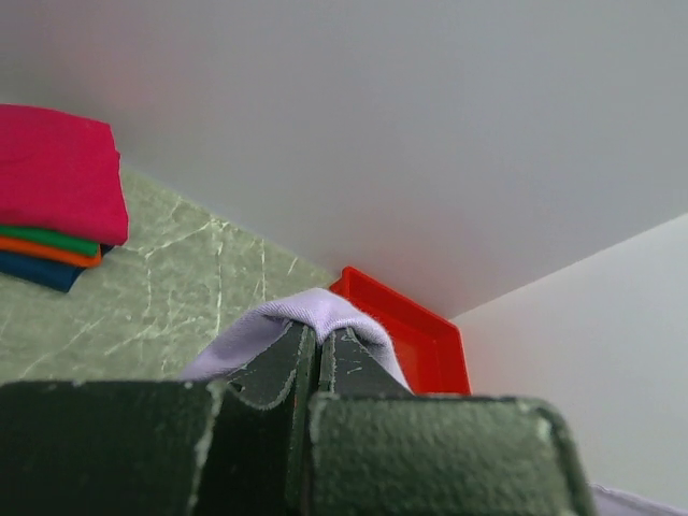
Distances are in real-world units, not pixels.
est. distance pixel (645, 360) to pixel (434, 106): 64.9 cm
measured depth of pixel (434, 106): 68.1 cm
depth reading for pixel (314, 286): 96.0 cm
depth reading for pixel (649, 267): 88.1 cm
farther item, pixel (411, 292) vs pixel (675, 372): pixel (411, 292)
